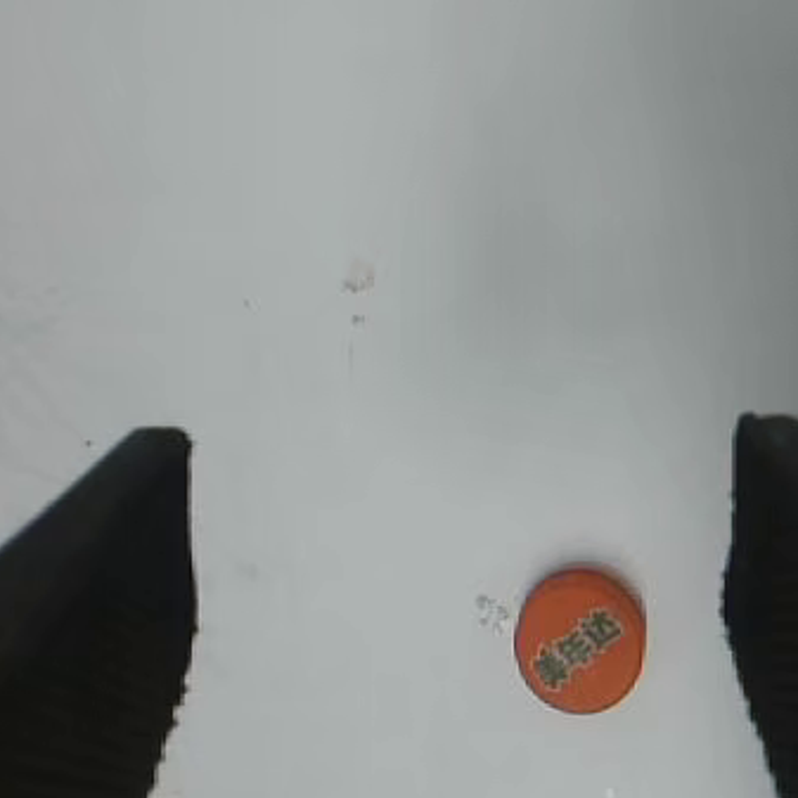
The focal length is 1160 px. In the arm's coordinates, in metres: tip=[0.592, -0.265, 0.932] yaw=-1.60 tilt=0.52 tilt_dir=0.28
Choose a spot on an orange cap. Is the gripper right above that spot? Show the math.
Orange cap: pixel (581, 633)
Where the gripper would land: (563, 424)
Gap right in the image ≈ 0.004 m
Gap up in the image ≈ -0.044 m
Image right, in the arm's axes = (cos(yaw), sin(yaw)) = (cos(-1.60), sin(-1.60)) = (-0.029, -1.000)
Image up, in the arm's axes = (-sin(yaw), cos(yaw)) = (1.000, -0.029)
Move = gap right × image right + gap up × image up = 0.004 × (-0.029, -1.000) + (-0.044) × (1.000, -0.029) = (-0.044, -0.003) m
Target = tip + move = (0.592, -0.265) + (-0.044, -0.003) = (0.548, -0.268) m
Distance to move = √((-0.044)² + (-0.003)²) = 0.044 m
Lined up (within 0.02 m)? 0.044 ≥ 0.02, so no
